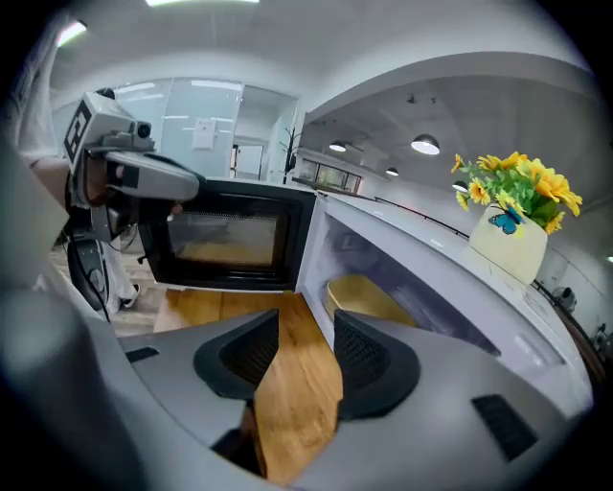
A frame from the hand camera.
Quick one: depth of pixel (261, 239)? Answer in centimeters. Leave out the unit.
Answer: 26.7
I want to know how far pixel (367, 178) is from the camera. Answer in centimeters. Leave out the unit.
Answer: 534.4
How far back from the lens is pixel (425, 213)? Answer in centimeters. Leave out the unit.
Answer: 429.8
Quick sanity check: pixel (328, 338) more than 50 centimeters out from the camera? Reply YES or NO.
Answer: NO
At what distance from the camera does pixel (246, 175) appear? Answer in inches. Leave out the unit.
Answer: 143.0
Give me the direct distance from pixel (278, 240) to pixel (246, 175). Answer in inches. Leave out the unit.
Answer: 164.2
